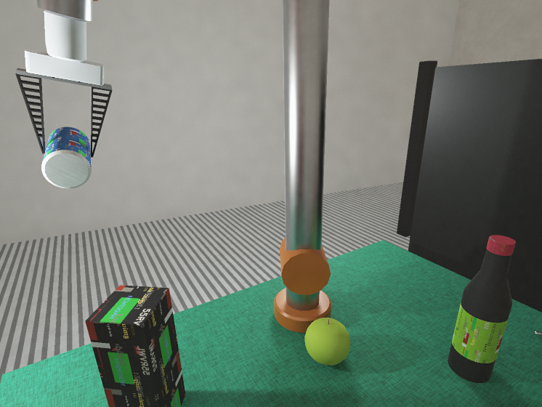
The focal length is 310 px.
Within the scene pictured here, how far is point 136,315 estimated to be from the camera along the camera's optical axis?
0.358 meters

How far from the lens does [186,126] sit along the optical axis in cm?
267.1

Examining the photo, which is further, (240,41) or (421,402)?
(240,41)

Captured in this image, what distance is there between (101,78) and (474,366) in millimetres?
726

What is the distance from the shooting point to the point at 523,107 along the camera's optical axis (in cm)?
72.9

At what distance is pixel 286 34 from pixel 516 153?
64.2 centimetres

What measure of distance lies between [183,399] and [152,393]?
0.107 m

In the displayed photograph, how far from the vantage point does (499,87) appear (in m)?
0.761

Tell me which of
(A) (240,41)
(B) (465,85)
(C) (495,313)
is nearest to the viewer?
(C) (495,313)

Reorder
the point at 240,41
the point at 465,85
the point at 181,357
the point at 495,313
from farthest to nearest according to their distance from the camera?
the point at 240,41
the point at 465,85
the point at 181,357
the point at 495,313

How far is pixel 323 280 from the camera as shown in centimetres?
56.2

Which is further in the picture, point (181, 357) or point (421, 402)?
point (181, 357)

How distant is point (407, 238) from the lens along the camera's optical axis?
2.395 m

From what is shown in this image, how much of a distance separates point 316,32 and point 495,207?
0.676m

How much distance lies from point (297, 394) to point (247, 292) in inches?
10.84

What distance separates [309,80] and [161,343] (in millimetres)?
412

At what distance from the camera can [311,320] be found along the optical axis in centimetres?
58.1

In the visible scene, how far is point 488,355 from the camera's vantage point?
0.470 m

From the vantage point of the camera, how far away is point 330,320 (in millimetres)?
526

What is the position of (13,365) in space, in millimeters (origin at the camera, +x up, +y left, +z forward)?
(-689, 1098, 1306)

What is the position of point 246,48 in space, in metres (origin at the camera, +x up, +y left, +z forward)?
(1.305, 0.209, 2.672)

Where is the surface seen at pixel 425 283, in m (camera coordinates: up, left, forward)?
(-0.187, -0.361, 0.743)
